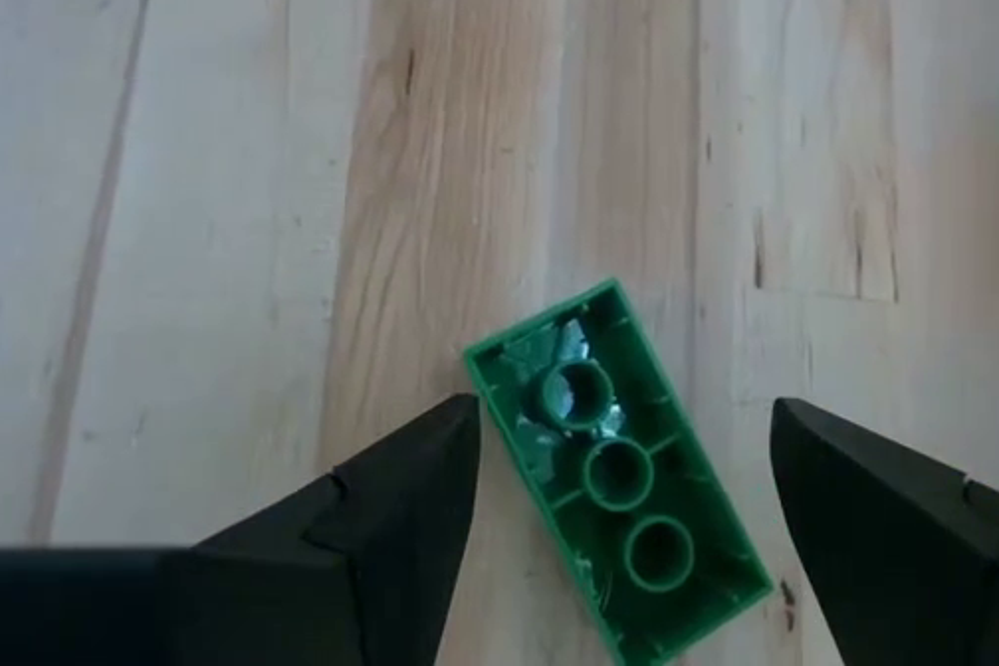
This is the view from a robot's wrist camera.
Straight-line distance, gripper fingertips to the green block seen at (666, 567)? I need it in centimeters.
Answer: Around 3.0 cm.
